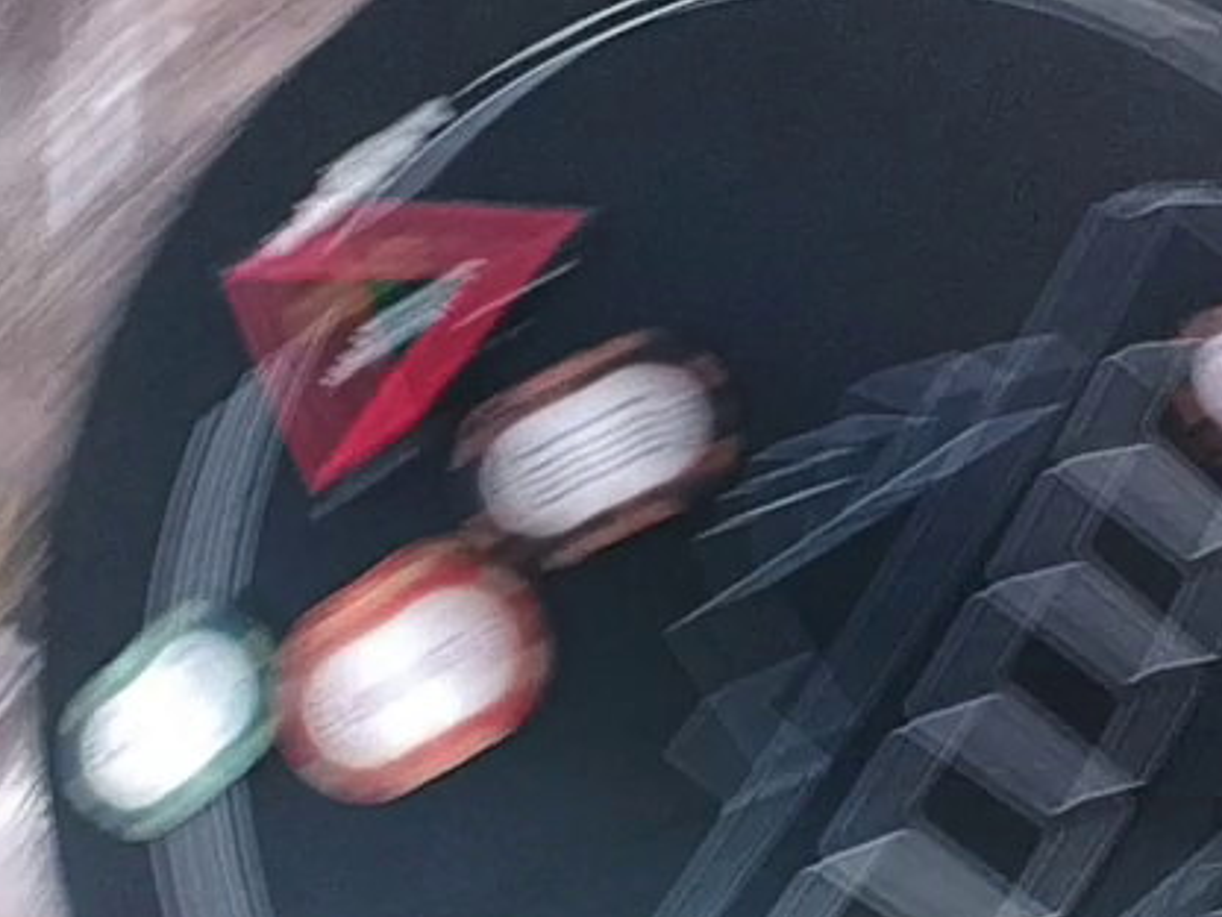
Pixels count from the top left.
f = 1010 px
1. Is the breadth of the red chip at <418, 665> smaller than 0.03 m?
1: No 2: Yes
1
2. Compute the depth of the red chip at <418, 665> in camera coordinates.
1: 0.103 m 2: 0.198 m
2
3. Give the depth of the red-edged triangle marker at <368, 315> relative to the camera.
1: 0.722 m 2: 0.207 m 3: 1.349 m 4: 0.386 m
2
